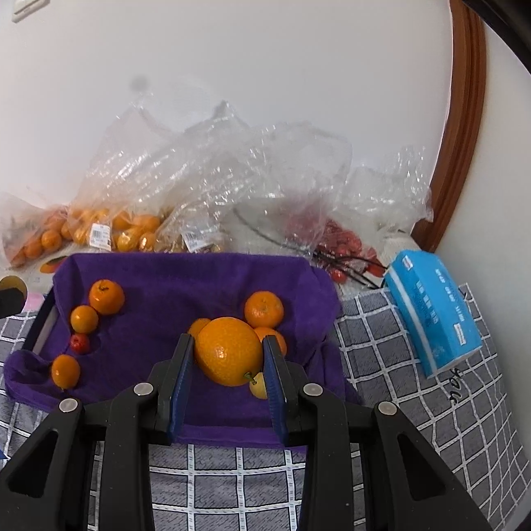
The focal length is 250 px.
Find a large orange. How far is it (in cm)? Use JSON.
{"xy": [228, 349], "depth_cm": 10.3}
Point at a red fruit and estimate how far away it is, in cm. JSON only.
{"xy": [79, 342], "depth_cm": 23.3}
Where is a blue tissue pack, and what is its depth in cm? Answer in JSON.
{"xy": [431, 303], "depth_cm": 21.3}
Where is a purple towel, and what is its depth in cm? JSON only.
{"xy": [170, 290], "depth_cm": 30.6}
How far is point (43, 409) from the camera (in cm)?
18.1
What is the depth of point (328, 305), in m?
0.255
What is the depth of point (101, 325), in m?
0.267
